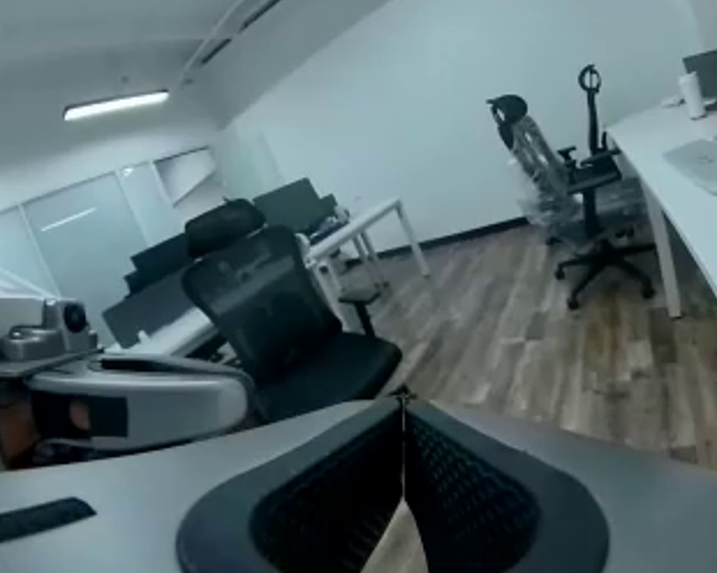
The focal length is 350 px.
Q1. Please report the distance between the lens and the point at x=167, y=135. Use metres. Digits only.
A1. 4.103

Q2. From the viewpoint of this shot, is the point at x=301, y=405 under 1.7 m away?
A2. Yep

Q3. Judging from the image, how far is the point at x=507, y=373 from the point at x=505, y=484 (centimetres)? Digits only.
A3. 162.4

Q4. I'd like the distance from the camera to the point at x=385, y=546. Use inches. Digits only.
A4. 41.1

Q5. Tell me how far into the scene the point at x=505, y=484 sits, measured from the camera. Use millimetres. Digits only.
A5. 68

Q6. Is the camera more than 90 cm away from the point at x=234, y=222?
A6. Yep

